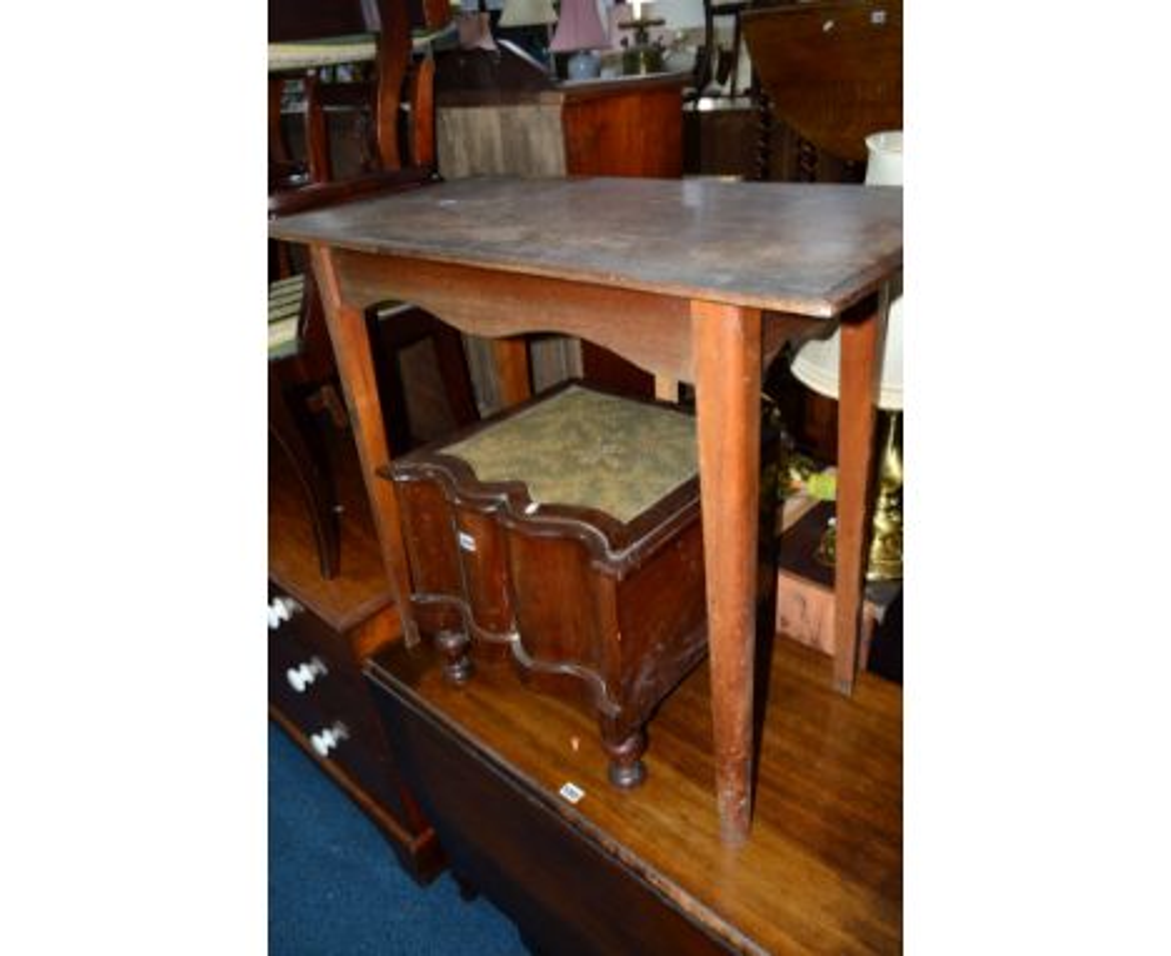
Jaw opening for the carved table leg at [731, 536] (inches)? 2.3 in.
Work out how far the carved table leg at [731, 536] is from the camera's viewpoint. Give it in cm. 139.0 cm.
